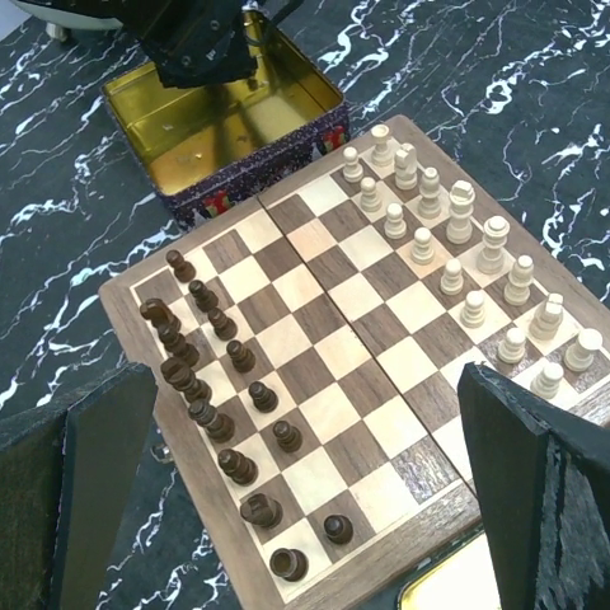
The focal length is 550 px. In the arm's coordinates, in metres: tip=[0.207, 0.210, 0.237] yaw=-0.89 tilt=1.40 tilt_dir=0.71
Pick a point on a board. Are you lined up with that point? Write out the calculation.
Board: pixel (369, 470)
Going straight down, the gripper lands at: (376, 510)
Gap right in the image ~ -0.003 m
Gap up in the image ~ 0.023 m
Image right, in the arm's axes = (cos(yaw), sin(yaw)) = (cos(-0.89), sin(-0.89)) = (0.629, -0.777)
Image up, in the arm's axes = (-sin(yaw), cos(yaw)) = (0.777, 0.629)
Move = gap right * image right + gap up * image up = -0.003 * (0.629, -0.777) + 0.023 * (0.777, 0.629) = (0.016, 0.017) m
Goal = tip + move = (0.207, 0.210) + (0.016, 0.017) = (0.223, 0.227) m
Length of the move = sqrt(0.016**2 + 0.017**2) = 0.023 m
Lined up (within 0.02 m)? 0.023 >= 0.02, so no
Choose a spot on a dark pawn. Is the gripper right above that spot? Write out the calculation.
Dark pawn: pixel (287, 558)
Going straight down, the gripper lands at: (376, 510)
Gap right in the image ~ -0.046 m
Gap up in the image ~ -0.027 m
Image right, in the arm's axes = (cos(yaw), sin(yaw)) = (cos(-0.89), sin(-0.89)) = (0.629, -0.777)
Image up, in the arm's axes = (-sin(yaw), cos(yaw)) = (0.777, 0.629)
Move = gap right * image right + gap up * image up = -0.046 * (0.629, -0.777) + (-0.027) * (0.777, 0.629) = (-0.050, 0.019) m
Goal = tip + move = (0.207, 0.210) + (-0.050, 0.019) = (0.157, 0.229) m
Length of the move = sqrt((-0.050)**2 + 0.019**2) = 0.053 m
Lined up (within 0.02 m)? 0.053 >= 0.02, so no
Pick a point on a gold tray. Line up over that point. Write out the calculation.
Gold tray: pixel (197, 127)
Going straight down, the gripper lands at: (376, 510)
Gap right in the image ~ -0.151 m
Gap up in the image ~ 0.352 m
Image right, in the arm's axes = (cos(yaw), sin(yaw)) = (cos(-0.89), sin(-0.89)) = (0.629, -0.777)
Image up, in the arm's axes = (-sin(yaw), cos(yaw)) = (0.777, 0.629)
Move = gap right * image right + gap up * image up = -0.151 * (0.629, -0.777) + 0.352 * (0.777, 0.629) = (0.179, 0.339) m
Goal = tip + move = (0.207, 0.210) + (0.179, 0.339) = (0.386, 0.549) m
Length of the move = sqrt(0.179**2 + 0.339**2) = 0.383 m
Lined up before the move (within 0.02 m)? 0.383 >= 0.02, so no
